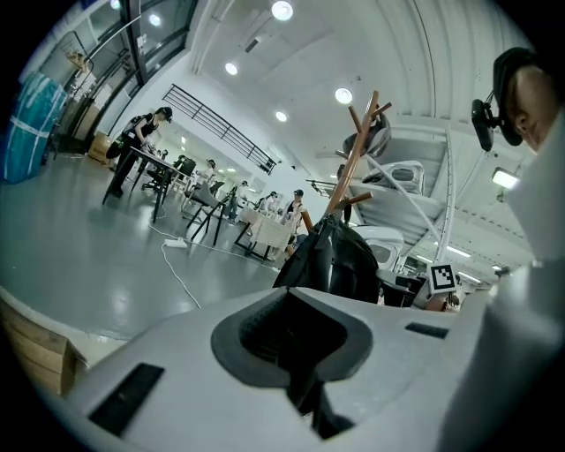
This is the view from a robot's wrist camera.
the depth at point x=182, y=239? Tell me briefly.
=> 131.4 cm from the camera.
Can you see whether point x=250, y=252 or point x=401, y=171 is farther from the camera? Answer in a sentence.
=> The more distant is point x=250, y=252.
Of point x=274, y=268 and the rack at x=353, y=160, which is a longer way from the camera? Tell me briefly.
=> Farther: point x=274, y=268
